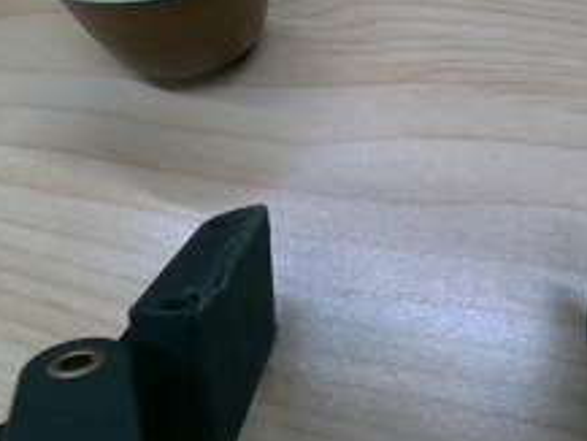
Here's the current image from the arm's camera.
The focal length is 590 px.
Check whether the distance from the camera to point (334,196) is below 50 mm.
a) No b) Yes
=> a) No
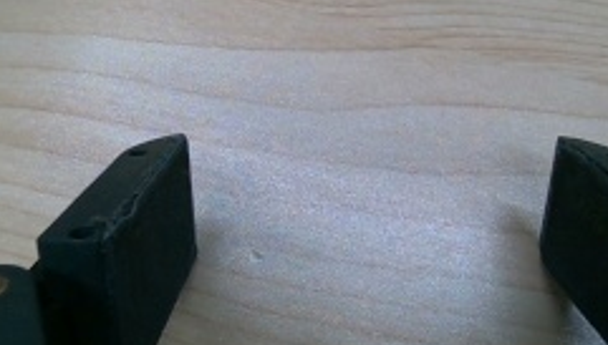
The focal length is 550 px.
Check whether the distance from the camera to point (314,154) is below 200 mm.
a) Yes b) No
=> a) Yes
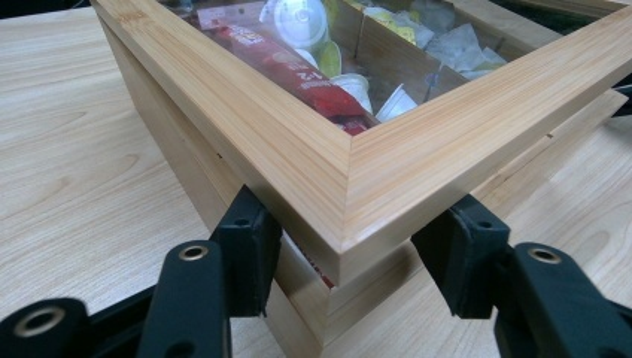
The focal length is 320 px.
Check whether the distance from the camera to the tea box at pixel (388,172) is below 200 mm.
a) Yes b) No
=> a) Yes
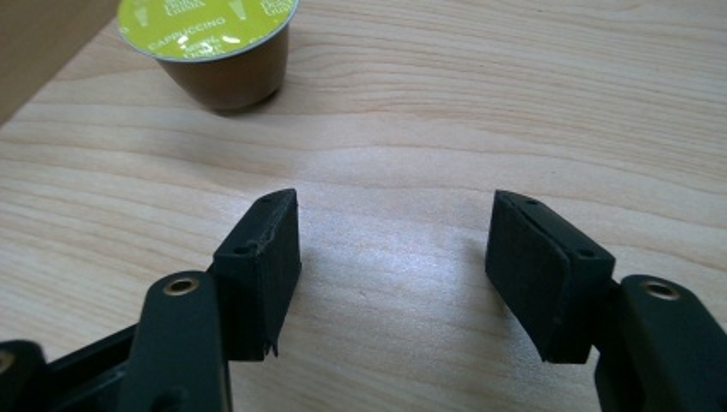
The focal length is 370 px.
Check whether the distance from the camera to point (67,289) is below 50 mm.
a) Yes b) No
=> b) No
